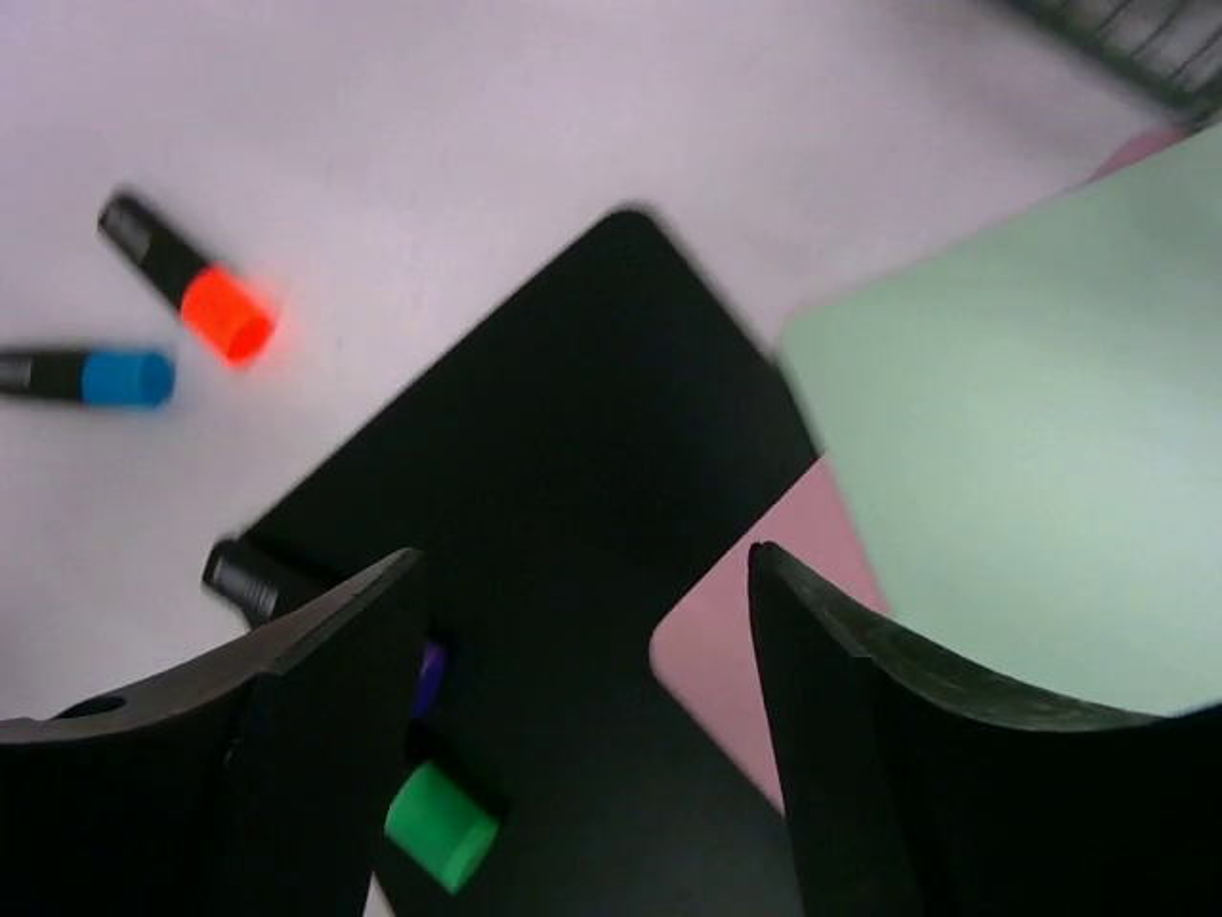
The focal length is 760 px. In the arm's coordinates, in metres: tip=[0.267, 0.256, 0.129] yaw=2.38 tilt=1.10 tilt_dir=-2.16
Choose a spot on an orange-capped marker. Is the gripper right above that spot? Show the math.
Orange-capped marker: at (191, 283)
Spot straight below the gripper: (695, 581)
Offset right in the image ≈ -0.194 m
Offset up in the image ≈ 0.121 m
Image right, in the arm's axes = (cos(yaw), sin(yaw)) = (cos(2.38), sin(2.38)) = (-0.724, 0.690)
Image up, in the arm's axes = (-sin(yaw), cos(yaw)) = (-0.690, -0.724)
Move = offset right · image right + offset up · image up = -0.194 · (-0.724, 0.690) + 0.121 · (-0.690, -0.724) = (0.057, -0.221) m
Goal = tip + move = (0.267, 0.256) + (0.057, -0.221) = (0.324, 0.035) m
Length of the move = √(0.057² + (-0.221)²) = 0.228 m
Lined up (within 0.02 m)? 0.228 ≥ 0.02, so no
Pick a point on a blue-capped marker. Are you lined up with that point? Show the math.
Blue-capped marker: at (86, 377)
Spot straight below the gripper: (695, 581)
Offset right in the image ≈ -0.246 m
Offset up in the image ≈ 0.087 m
Image right, in the arm's axes = (cos(yaw), sin(yaw)) = (cos(2.38), sin(2.38)) = (-0.724, 0.690)
Image up, in the arm's axes = (-sin(yaw), cos(yaw)) = (-0.690, -0.724)
Move = offset right · image right + offset up · image up = -0.246 · (-0.724, 0.690) + 0.087 · (-0.690, -0.724) = (0.118, -0.233) m
Goal = tip + move = (0.267, 0.256) + (0.118, -0.233) = (0.385, 0.023) m
Length of the move = √(0.118² + (-0.233)²) = 0.261 m
Lined up (within 0.02 m)? 0.261 ≥ 0.02, so no
